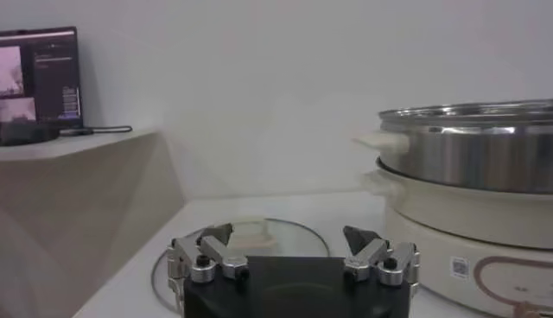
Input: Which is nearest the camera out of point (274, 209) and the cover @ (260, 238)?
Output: cover @ (260, 238)
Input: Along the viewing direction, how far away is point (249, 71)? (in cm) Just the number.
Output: 72.7
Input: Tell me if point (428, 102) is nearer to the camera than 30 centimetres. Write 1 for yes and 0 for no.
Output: 0
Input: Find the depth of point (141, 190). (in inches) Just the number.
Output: 31.9
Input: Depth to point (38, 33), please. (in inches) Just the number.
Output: 28.5
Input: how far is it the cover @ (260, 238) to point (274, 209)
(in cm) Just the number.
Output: 14.6
